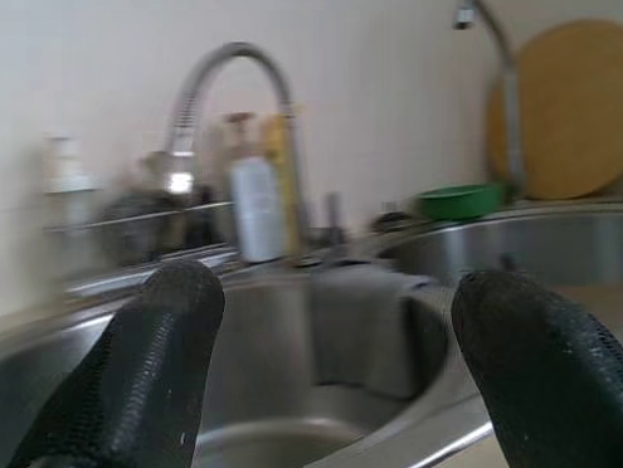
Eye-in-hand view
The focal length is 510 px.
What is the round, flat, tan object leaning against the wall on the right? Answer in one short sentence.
It looks like a round wooden cutting board.
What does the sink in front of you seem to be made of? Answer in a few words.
Shiny stainless steel
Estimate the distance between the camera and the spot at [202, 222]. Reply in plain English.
The scene depth at the spot at [202, 222] is 60.7cm.
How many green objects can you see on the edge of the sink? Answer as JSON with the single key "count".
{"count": 1}
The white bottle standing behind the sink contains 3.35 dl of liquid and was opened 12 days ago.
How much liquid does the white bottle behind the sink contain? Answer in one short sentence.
The white bottle contains 3.35 dl of liquid.
